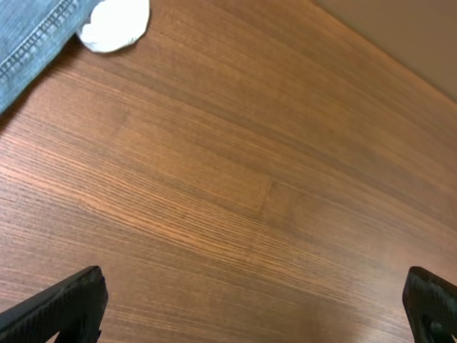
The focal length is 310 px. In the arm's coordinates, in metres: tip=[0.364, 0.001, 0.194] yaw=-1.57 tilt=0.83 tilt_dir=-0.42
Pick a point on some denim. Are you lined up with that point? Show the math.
Denim: at (12, 33)
Where the gripper would land if lowered vertically: (162, 269)
Error right in the picture ≈ -0.139 m
Error up in the picture ≈ 0.183 m
Picture right, in the arm's axes = (cos(yaw), sin(yaw)) = (cos(-1.57), sin(-1.57)) = (0.001, -1.000)
Picture up, in the arm's axes = (-sin(yaw), cos(yaw)) = (1.000, 0.001)
Move = error right × picture right + error up × picture up = -0.139 × (0.001, -1.000) + 0.183 × (1.000, 0.001) = (0.183, 0.139) m
New position = tip + move = (0.364, 0.001) + (0.183, 0.139) = (0.547, 0.140) m
Distance to move = √(0.183² + 0.139²) = 0.230 m
Lined up (within 0.02 m)? 0.230 ≥ 0.02, so no
